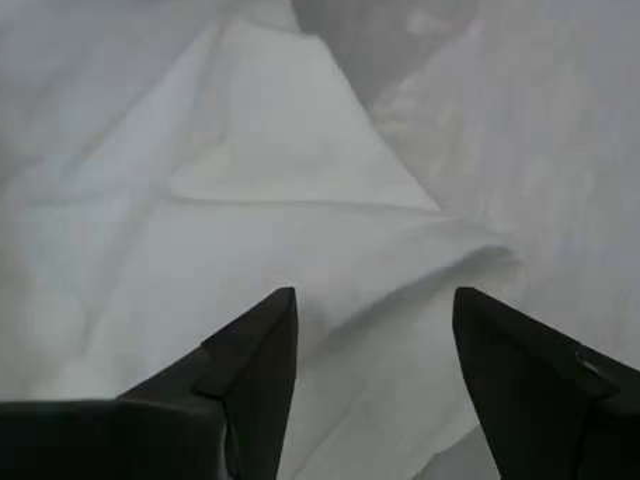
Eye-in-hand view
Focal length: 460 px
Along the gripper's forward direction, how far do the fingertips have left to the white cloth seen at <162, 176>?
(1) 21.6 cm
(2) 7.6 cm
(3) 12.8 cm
(2)
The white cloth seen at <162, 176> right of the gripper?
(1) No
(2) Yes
(1)
